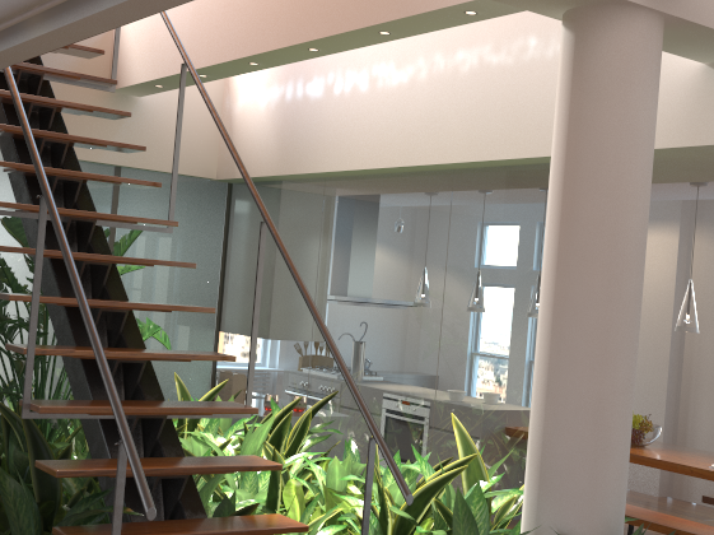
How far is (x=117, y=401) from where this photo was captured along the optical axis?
306 cm

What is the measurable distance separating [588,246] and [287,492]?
203cm

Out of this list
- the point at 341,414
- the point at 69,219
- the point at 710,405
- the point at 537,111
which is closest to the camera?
the point at 69,219

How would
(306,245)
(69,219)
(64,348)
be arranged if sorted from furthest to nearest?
(306,245) → (69,219) → (64,348)

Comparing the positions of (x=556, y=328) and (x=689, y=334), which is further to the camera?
(x=689, y=334)

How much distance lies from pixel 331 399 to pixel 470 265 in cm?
137

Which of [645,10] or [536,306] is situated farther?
[536,306]

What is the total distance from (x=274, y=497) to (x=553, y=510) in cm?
128

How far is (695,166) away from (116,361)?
8.10 feet

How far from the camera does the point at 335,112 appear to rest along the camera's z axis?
6.25m

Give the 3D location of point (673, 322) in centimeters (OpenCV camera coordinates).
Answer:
(286, 50, 1000)

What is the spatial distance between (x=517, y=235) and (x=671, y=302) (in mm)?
5336

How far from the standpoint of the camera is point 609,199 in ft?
11.3

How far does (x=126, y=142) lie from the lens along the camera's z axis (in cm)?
707

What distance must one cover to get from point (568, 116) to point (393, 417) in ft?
8.72

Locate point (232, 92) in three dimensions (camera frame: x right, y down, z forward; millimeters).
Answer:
(-791, -1117, 7311)

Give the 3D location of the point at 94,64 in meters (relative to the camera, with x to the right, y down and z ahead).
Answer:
(-1.57, -1.22, 6.94)

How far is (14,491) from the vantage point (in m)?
3.60

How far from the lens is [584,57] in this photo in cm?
349

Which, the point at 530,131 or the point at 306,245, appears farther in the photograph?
the point at 306,245

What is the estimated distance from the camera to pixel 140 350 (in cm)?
408

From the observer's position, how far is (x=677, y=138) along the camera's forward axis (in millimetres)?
4192

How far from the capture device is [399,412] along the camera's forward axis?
5.78 m
